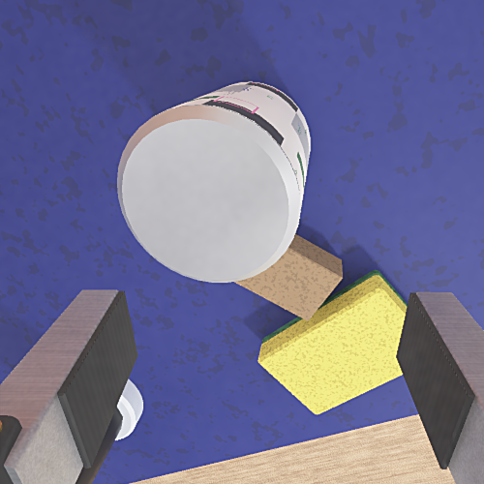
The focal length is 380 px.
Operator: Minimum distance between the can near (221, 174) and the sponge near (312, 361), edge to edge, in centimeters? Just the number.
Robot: 8.5
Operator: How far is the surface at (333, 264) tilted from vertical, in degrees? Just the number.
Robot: 0
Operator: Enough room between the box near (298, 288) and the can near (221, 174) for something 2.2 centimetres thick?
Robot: Nope
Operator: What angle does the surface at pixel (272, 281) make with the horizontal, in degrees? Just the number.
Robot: 0
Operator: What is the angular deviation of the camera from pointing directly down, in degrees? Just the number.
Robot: 29
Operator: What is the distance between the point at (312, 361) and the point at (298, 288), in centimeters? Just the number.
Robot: 6.5
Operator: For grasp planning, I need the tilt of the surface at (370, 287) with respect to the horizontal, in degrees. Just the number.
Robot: 89
